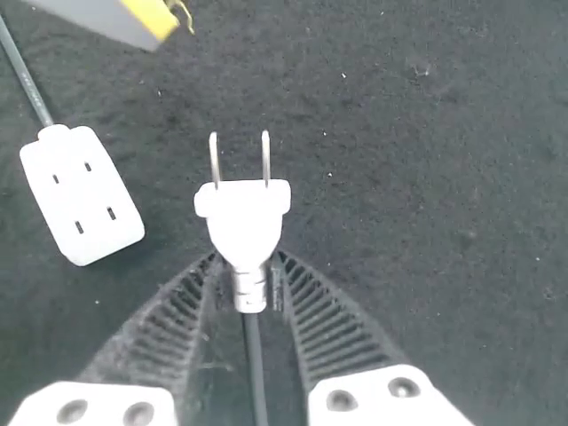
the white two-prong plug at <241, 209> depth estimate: 10.9 cm
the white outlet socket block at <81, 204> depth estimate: 15.2 cm
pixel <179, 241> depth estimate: 17.7 cm
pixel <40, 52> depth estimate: 19.0 cm
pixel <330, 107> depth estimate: 22.0 cm
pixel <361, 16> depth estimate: 24.8 cm
